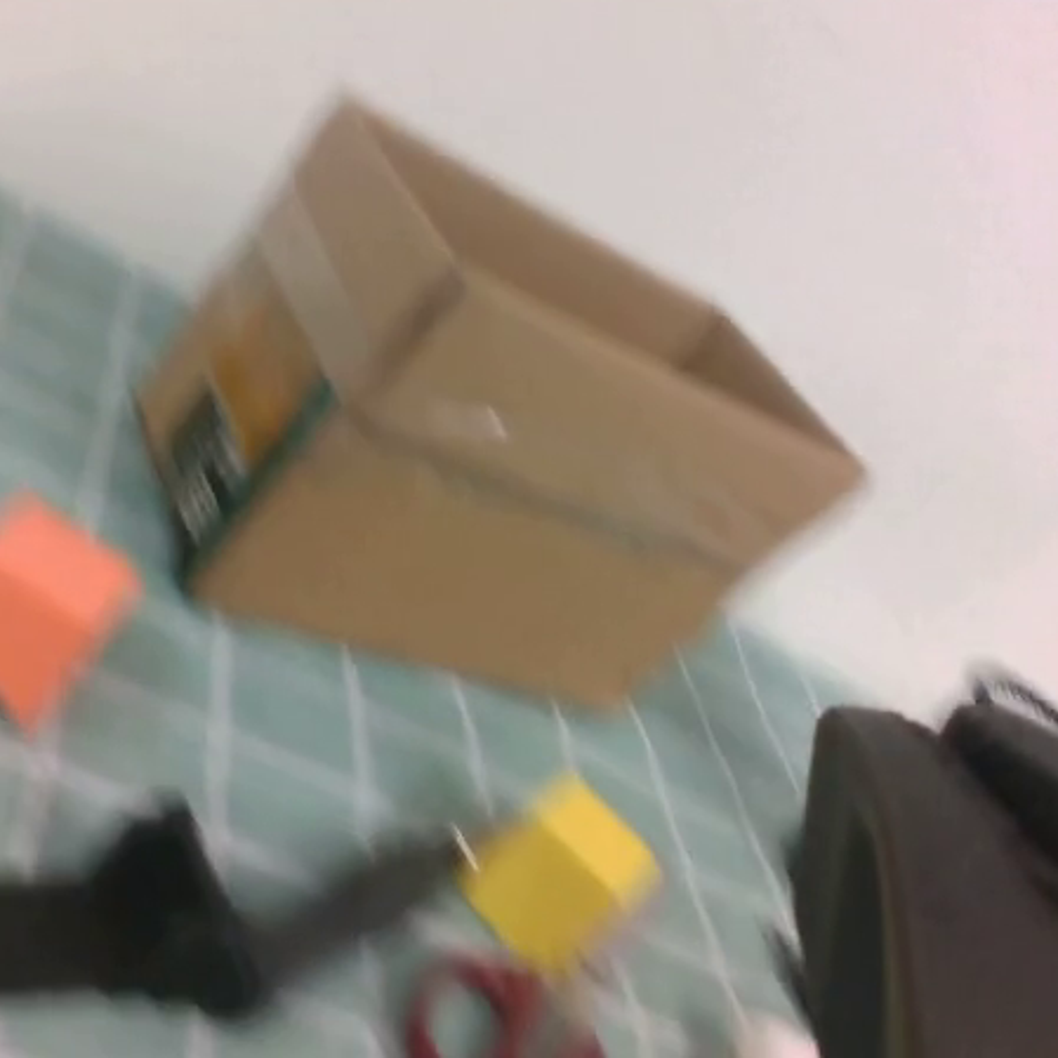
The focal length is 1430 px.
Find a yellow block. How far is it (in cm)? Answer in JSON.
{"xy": [561, 873], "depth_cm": 39.3}
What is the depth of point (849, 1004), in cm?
10.4
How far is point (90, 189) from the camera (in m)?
0.583
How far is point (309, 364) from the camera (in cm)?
41.6
